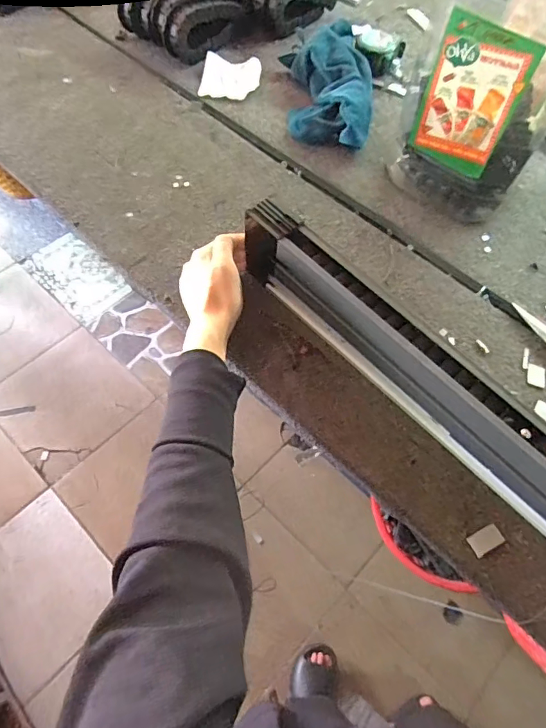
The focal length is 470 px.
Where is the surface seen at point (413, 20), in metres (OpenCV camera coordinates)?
(0.235, -0.573, 0.783)

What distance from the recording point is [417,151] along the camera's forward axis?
1.799 ft

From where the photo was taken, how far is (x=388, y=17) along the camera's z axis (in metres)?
0.812

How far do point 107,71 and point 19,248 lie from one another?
49.92 inches

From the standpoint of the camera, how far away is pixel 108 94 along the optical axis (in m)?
0.669

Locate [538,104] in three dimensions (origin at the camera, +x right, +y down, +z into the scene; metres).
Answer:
(0.325, -0.317, 0.576)

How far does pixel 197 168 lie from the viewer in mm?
605

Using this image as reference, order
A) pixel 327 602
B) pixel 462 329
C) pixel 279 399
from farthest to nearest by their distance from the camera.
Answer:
pixel 327 602 > pixel 462 329 > pixel 279 399

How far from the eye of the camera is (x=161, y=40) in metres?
0.676

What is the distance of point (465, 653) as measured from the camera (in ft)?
3.866

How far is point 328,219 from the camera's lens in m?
0.572

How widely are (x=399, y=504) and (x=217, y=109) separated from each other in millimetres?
568

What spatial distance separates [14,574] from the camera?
123.2 centimetres

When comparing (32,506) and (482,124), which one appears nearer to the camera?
(482,124)

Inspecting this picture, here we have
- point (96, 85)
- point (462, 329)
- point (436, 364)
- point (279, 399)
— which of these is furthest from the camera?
point (96, 85)

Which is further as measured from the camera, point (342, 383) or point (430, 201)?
point (430, 201)

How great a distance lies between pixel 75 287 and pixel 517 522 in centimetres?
161.7

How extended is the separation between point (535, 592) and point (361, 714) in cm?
20.0

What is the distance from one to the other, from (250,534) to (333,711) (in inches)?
33.27

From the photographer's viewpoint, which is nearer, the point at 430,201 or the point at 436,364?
the point at 436,364

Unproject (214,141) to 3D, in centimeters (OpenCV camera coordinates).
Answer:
(-7.9, -29.9, 63.1)

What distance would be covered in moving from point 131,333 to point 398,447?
4.367 ft

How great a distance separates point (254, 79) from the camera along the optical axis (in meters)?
0.680
